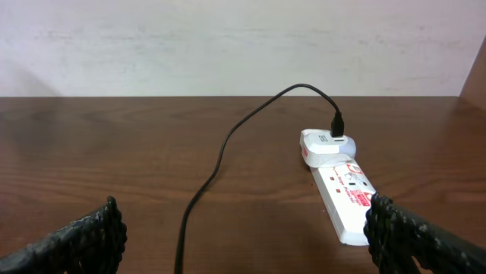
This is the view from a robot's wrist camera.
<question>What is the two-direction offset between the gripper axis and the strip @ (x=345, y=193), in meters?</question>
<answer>0.127 meters to the right, then 0.117 meters down</answer>
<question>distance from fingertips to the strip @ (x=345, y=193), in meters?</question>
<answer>About 0.245 meters</answer>
